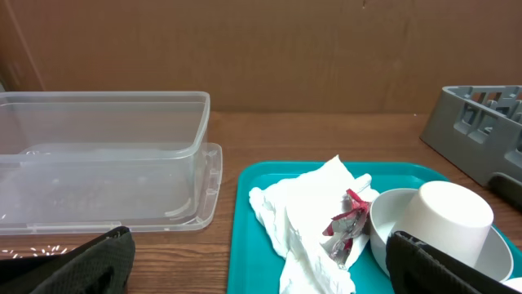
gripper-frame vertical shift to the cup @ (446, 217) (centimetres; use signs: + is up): -7.4
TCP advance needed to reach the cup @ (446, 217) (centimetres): 9.8
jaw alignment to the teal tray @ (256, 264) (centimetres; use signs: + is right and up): (-0.6, -15.1)
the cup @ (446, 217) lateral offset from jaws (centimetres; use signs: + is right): 15.1
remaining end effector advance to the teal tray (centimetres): 11.8
